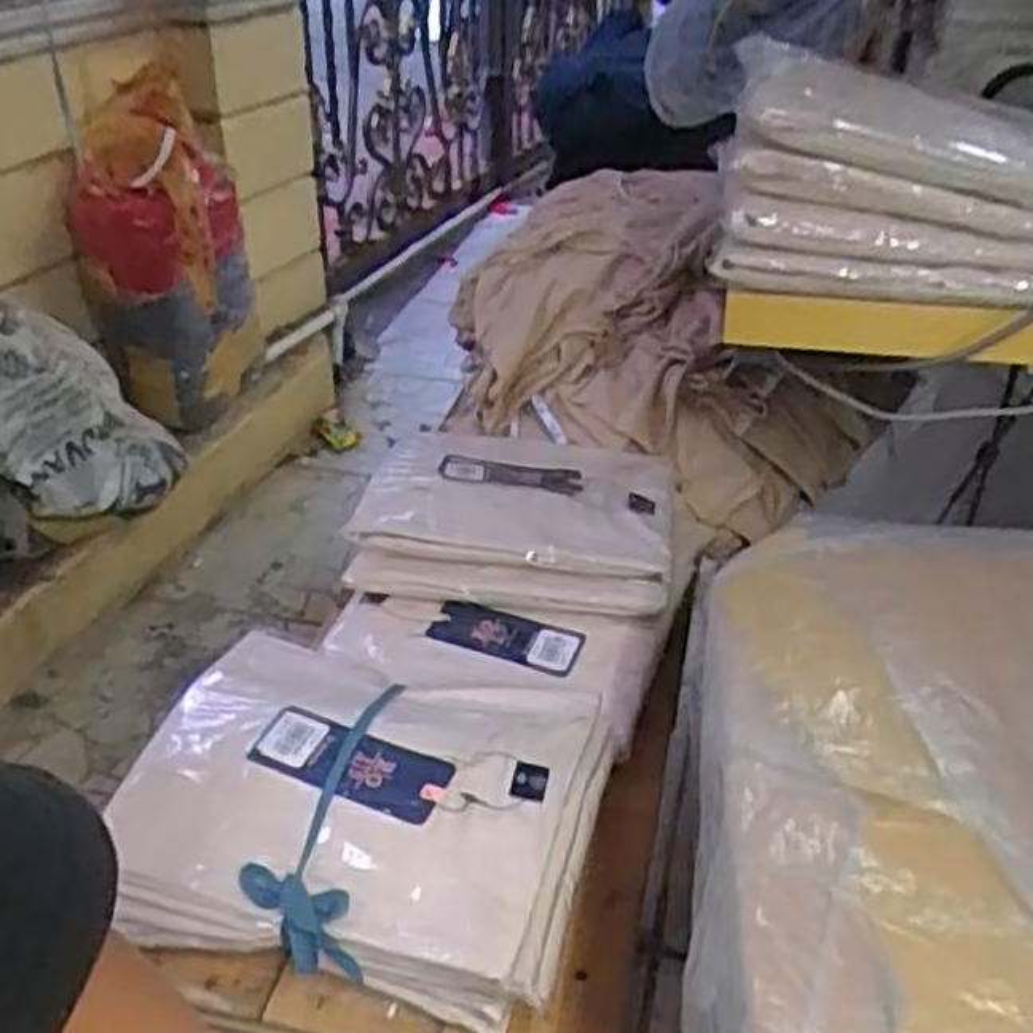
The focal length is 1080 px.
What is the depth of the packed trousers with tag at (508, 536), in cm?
91.9
